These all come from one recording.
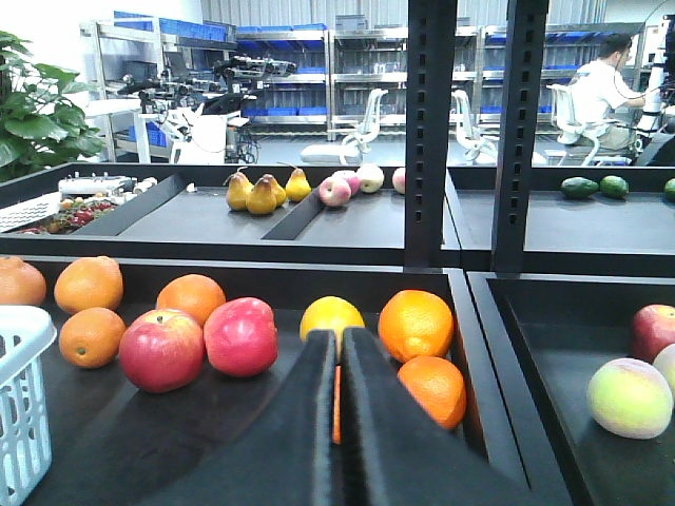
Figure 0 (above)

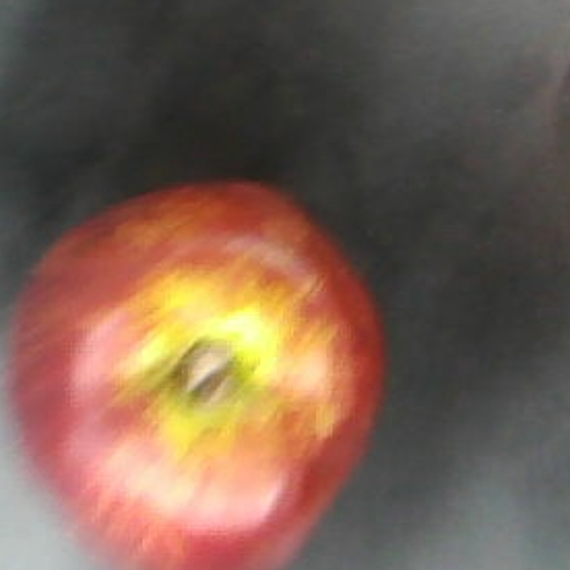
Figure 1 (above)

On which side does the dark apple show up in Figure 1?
left
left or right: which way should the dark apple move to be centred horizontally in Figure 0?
right
